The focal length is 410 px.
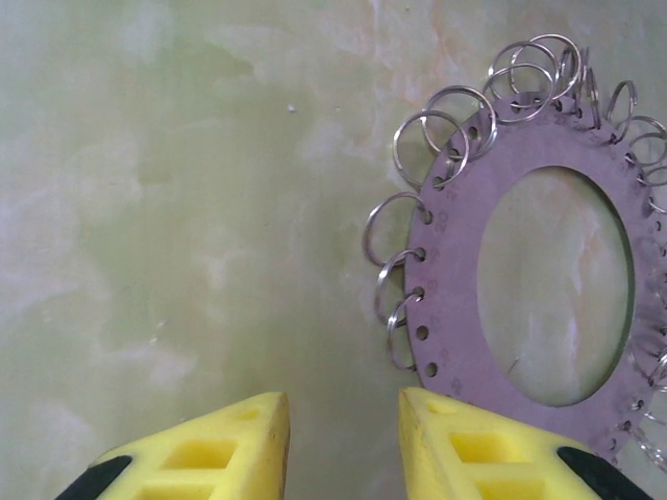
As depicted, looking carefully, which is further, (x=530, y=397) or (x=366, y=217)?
(x=530, y=397)

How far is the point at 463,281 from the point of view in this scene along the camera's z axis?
5.24 inches

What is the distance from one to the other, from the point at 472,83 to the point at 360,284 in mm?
81

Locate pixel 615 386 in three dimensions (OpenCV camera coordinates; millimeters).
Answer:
(113, 55, 163)

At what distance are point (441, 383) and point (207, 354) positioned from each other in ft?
0.24

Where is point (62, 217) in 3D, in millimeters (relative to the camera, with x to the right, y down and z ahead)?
(-60, -7, 89)

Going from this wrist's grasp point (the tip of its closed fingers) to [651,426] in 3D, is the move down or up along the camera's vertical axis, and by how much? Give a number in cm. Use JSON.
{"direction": "down", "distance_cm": 3.9}

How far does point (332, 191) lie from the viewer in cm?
11.5

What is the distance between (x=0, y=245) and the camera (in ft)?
0.28

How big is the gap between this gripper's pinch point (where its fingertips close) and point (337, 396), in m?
0.02

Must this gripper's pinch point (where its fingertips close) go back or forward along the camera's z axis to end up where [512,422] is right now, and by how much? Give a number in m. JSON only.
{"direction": "back", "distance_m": 0.020}

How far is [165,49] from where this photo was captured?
99 millimetres

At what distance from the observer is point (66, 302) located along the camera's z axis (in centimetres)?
8.8

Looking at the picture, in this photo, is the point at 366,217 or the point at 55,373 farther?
the point at 366,217

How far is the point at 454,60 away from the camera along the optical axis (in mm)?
136

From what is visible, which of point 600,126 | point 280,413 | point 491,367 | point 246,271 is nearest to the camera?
point 280,413

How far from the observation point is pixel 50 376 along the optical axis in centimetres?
8.7

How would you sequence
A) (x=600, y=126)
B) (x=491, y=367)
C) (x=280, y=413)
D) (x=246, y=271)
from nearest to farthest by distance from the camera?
(x=280, y=413) < (x=246, y=271) < (x=491, y=367) < (x=600, y=126)

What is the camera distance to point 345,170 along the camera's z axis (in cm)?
11.7

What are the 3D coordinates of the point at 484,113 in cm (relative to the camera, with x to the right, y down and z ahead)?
(5.1, -4.8, 14.0)

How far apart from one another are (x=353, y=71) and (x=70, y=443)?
0.12 m

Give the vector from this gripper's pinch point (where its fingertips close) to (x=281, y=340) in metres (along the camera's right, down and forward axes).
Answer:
(-0.016, -0.013, 0.015)

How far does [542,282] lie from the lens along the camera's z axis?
148 mm

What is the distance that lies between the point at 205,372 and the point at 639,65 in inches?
8.50

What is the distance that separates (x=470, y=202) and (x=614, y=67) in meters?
0.10

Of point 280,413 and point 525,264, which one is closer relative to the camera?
point 280,413

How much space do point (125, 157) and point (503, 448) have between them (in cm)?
10.0
